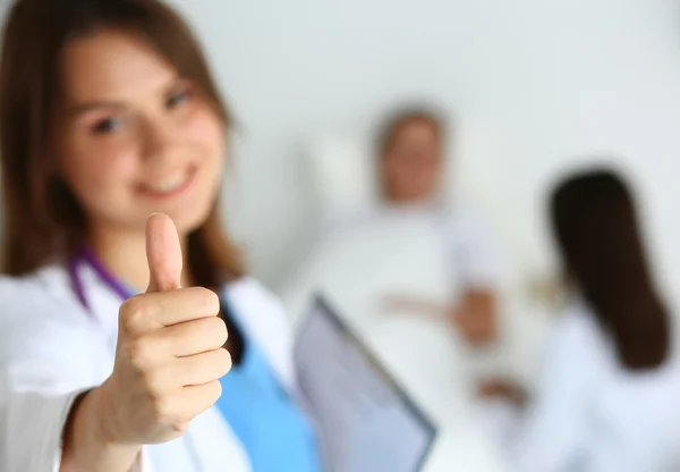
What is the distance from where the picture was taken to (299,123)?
1775mm

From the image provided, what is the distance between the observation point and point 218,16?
1.62 meters

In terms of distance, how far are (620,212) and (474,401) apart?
1.46 feet

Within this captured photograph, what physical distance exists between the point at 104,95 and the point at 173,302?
0.30 m

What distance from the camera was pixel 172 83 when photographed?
61cm

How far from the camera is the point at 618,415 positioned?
1.10 m

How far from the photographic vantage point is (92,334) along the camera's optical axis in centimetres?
51

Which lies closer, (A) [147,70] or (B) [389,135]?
(A) [147,70]

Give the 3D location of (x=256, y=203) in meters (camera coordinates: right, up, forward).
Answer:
(-0.24, 0.09, 1.79)

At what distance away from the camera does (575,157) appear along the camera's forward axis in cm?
178

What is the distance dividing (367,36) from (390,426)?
1.34m

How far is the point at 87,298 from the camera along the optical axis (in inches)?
22.3

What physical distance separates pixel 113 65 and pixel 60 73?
48mm

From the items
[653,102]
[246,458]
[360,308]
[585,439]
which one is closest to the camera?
[246,458]

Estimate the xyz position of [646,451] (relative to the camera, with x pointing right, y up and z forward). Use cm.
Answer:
(54, -38, 110)

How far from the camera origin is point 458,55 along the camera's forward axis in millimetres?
1779

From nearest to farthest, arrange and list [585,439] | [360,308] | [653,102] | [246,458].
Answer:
[246,458] → [585,439] → [360,308] → [653,102]

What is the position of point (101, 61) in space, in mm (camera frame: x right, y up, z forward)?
(-213, 155, 556)

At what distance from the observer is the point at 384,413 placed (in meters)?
0.64

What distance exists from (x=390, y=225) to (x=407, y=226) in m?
0.04

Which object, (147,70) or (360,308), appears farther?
(360,308)

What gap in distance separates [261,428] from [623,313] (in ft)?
2.53

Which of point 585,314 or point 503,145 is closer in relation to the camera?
point 585,314
